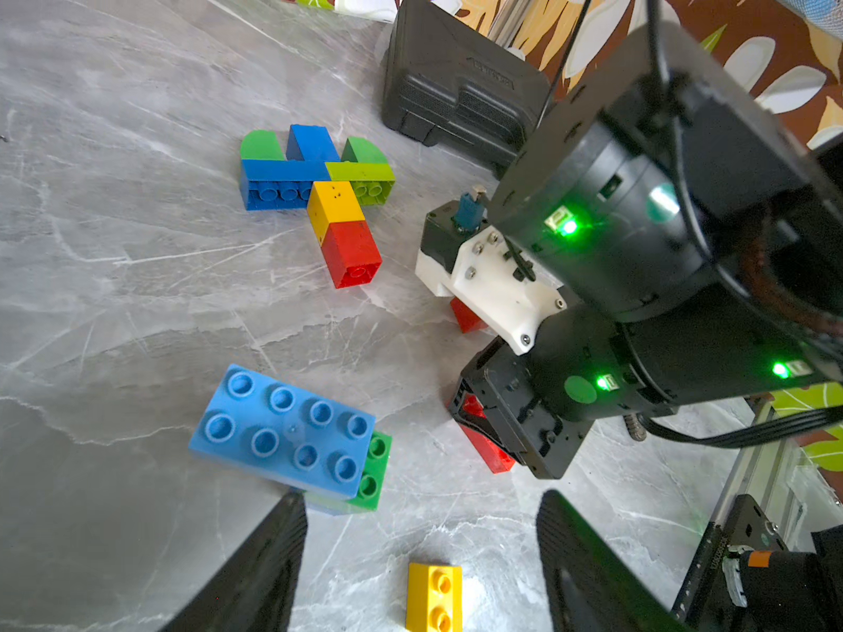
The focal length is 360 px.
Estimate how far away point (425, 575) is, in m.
0.20
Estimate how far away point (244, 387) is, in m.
0.14
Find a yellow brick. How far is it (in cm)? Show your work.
Pixel: (433, 596)
Edges: (408, 597), (462, 597)
Span in the image = 462 − 408 = 54 px
True span ≈ 3.2 cm
Distance from the camera = focal length × true span ÷ span in the image = 360 × 3.2 ÷ 54 = 21.3 cm
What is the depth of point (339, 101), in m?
0.39
